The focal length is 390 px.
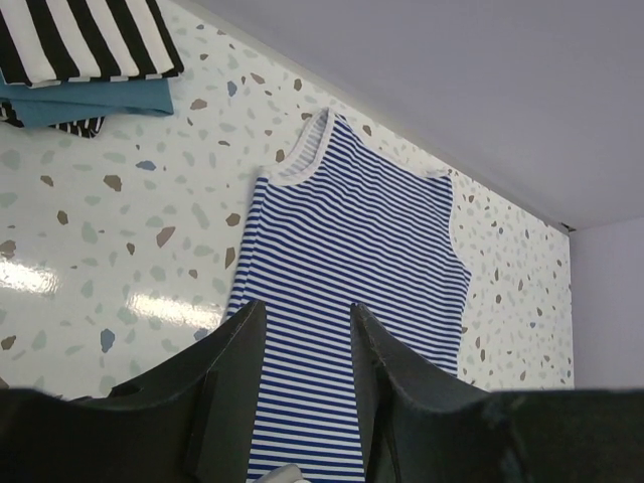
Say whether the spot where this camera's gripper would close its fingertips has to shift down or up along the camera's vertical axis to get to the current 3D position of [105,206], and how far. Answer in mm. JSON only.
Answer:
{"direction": "up", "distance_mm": 63}

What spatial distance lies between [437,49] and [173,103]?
0.346 metres

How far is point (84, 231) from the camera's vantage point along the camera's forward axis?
0.377 metres

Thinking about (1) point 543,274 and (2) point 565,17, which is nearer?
(2) point 565,17

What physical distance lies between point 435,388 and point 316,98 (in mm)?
553

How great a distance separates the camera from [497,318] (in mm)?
696

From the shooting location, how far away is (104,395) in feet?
1.179

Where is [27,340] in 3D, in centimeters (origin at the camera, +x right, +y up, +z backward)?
(-26.2, -8.4, -33.8)

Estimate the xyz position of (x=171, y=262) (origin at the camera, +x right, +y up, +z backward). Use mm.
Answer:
(-167, -18, -416)

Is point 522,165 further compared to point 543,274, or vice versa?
point 543,274

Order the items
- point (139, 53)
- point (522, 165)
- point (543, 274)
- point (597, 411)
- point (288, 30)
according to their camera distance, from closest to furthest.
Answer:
1. point (597, 411)
2. point (139, 53)
3. point (288, 30)
4. point (522, 165)
5. point (543, 274)

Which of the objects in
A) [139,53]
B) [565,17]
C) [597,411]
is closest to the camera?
[597,411]

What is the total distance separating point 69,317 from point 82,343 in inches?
1.04

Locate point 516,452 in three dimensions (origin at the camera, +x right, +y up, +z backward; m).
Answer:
(0.015, -0.017, -0.031)

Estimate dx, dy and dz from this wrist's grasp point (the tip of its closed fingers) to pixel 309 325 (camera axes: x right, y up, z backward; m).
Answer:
(-0.016, -0.076, -0.342)

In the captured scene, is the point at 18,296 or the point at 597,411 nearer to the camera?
the point at 597,411

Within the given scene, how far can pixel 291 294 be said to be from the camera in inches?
19.08

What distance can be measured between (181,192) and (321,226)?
18.3cm

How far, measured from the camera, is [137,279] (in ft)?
1.294

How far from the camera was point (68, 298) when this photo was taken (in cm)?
36.0

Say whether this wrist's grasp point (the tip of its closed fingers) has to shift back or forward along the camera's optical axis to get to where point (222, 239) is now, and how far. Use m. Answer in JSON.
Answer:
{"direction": "forward", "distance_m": 0.303}

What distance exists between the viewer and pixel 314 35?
0.530 metres

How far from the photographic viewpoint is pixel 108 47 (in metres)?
0.355

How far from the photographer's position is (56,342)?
1.144 feet

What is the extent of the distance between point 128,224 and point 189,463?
1.268ft

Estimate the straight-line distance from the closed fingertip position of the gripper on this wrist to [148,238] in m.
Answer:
0.317

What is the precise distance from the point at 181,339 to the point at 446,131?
53.3 centimetres
